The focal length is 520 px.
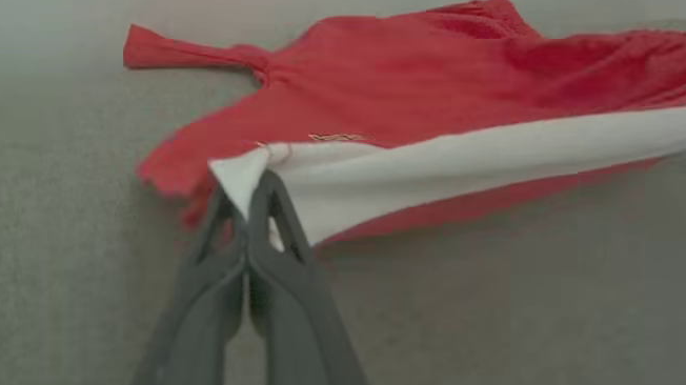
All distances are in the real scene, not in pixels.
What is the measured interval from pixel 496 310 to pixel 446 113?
0.363ft

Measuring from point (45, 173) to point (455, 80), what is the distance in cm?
21.2

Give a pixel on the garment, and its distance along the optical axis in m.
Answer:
(462, 75), 0.298 m

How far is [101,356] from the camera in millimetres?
139

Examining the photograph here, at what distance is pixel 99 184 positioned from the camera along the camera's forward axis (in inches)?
7.00

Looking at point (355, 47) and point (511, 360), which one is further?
point (355, 47)

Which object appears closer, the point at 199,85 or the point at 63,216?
the point at 63,216

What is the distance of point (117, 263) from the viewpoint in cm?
15.9

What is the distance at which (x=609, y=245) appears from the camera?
0.772 ft

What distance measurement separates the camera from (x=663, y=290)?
8.92 inches

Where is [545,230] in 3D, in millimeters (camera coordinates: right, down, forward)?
(79, 15, 229)

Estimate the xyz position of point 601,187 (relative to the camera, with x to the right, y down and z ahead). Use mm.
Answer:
(116, -3, 263)

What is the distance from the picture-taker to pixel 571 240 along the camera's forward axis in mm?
231

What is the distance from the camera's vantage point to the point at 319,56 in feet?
0.89

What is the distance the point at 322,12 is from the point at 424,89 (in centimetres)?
18.8

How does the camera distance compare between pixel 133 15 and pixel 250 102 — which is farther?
pixel 133 15

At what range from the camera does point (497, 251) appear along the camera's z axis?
21.3 centimetres
